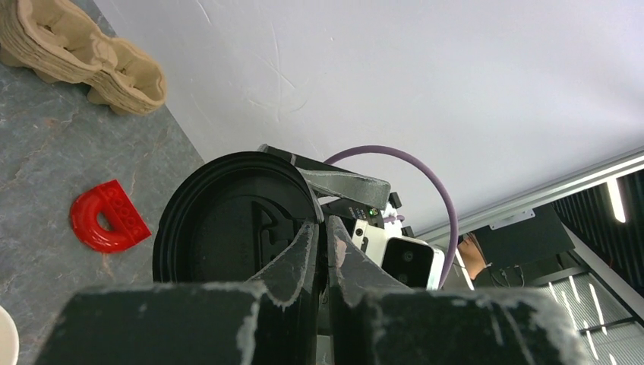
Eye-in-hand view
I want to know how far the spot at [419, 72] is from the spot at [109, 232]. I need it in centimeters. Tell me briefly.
Around 60.2 centimetres.
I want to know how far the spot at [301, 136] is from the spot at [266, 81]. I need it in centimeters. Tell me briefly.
Around 13.7 centimetres.
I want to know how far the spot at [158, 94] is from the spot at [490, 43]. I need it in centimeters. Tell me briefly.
Around 61.6 centimetres.
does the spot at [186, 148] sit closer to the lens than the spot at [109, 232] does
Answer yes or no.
no
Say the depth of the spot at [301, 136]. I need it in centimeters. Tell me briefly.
Maybe 73.3 centimetres.
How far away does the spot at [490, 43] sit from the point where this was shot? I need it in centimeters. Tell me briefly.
62.7 centimetres from the camera.
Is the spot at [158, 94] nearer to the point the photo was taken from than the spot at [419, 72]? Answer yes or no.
yes
